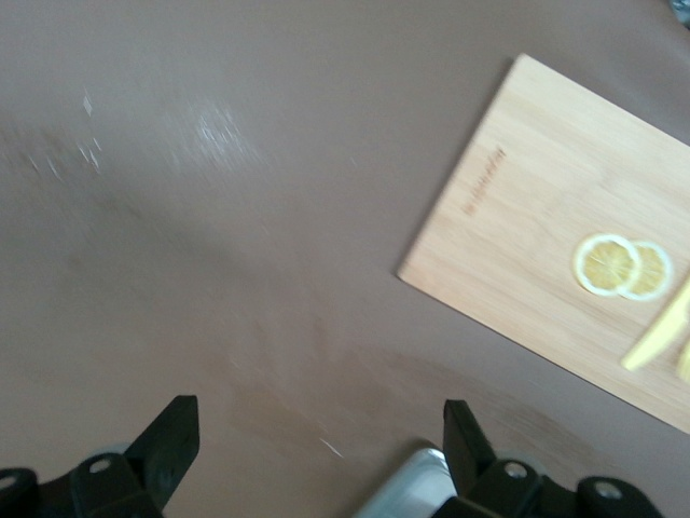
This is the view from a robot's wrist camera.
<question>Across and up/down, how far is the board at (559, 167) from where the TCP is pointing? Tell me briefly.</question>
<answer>I'd say 21.0 cm to the right and 13.3 cm up.</answer>
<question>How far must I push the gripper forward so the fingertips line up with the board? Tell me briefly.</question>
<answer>About 24.4 cm.</answer>
